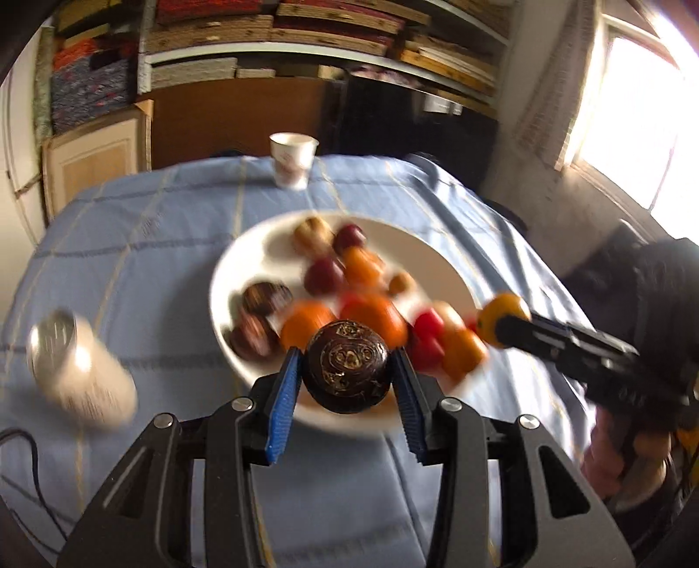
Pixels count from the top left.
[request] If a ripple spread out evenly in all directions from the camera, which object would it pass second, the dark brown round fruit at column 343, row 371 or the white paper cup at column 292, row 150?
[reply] The white paper cup
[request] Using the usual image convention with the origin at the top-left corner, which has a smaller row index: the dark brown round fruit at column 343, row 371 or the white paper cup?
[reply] The white paper cup
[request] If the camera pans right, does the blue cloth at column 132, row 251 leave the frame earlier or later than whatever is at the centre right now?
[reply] Earlier
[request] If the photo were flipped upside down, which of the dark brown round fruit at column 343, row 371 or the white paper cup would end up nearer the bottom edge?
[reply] The white paper cup
